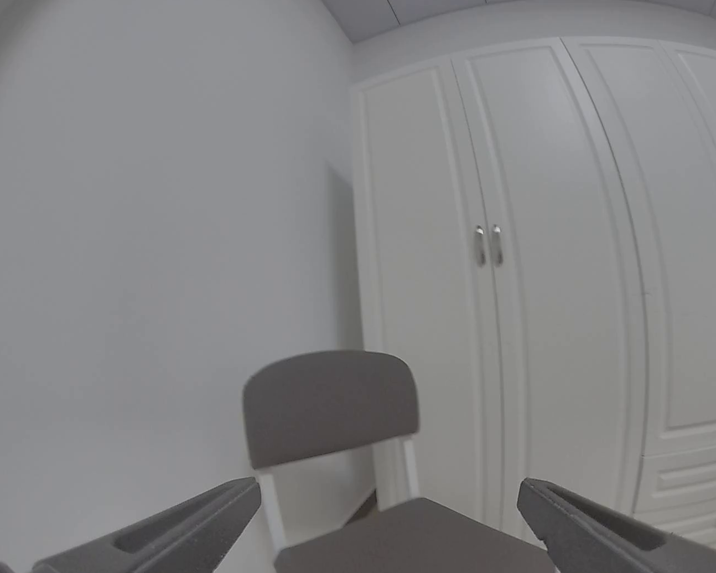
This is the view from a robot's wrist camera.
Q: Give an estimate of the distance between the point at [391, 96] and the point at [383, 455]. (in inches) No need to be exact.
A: About 47 in
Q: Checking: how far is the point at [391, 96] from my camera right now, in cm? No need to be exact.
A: About 94 cm
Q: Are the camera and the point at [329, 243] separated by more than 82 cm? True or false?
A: True
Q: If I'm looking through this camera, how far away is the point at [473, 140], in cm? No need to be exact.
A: About 79 cm
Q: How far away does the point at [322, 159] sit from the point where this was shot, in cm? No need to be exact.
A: About 128 cm
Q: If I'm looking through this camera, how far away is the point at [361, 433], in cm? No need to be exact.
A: About 53 cm
